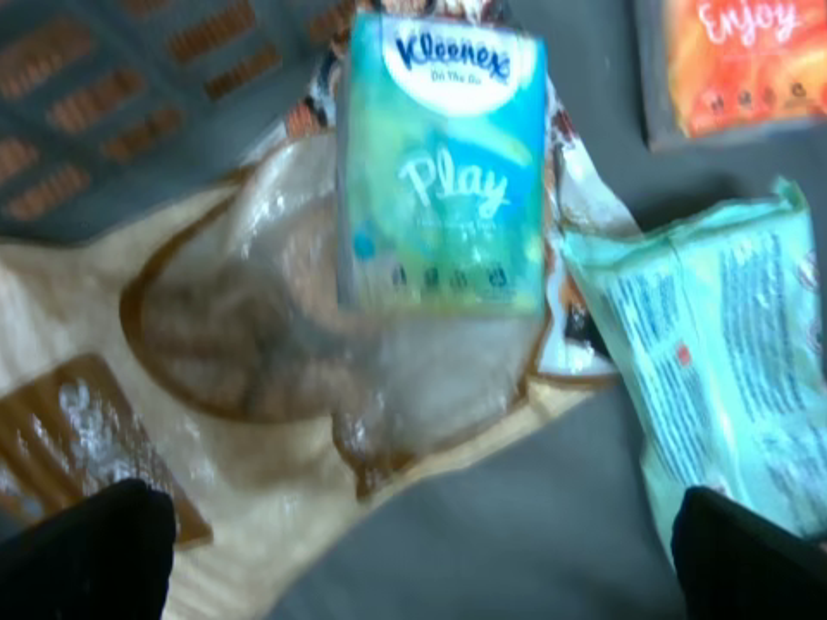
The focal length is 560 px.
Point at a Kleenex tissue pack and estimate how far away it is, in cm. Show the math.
Location: (445, 104)
Opposite edges: (339, 162), (543, 165)
Size in pixels = √((543 - 339)² + (165 - 162)²) = 204 px
Physical size ≈ 5.2 cm
Depth = focal length · physical size / size in pixels = 560 · 5.2 / 204 = 14.3 cm
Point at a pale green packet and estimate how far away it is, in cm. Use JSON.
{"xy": [702, 291], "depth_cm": 16.8}
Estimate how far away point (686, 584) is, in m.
0.092
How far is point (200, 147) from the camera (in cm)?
18.4
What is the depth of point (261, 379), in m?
0.174
